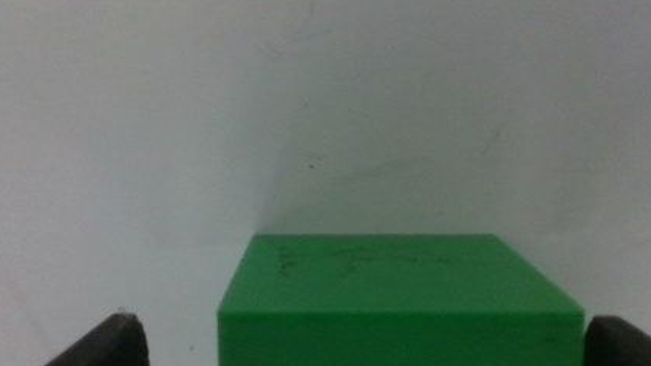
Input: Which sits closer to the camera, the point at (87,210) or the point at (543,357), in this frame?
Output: the point at (543,357)
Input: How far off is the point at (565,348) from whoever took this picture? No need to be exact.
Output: about 10cm
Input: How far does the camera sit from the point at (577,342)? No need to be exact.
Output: about 10cm
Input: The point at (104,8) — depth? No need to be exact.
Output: about 14cm
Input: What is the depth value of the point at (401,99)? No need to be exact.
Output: about 14cm
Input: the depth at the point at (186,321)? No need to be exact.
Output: about 15cm
